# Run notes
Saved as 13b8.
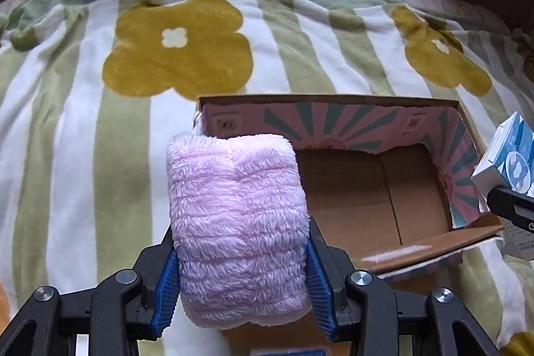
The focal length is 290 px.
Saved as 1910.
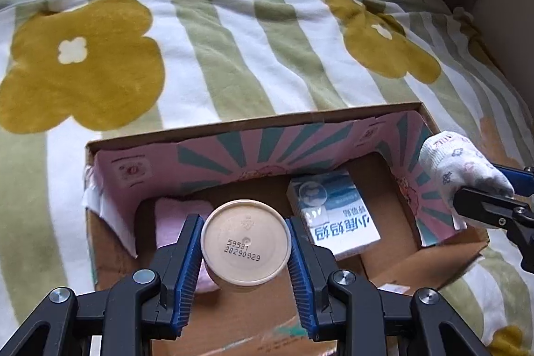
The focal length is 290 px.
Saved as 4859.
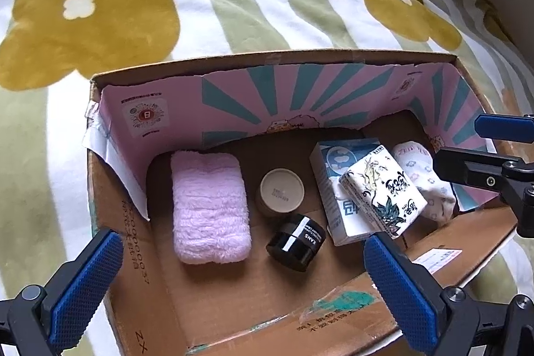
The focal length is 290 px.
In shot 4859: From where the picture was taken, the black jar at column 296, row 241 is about 192 mm away.
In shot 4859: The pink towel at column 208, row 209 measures 51 mm across.
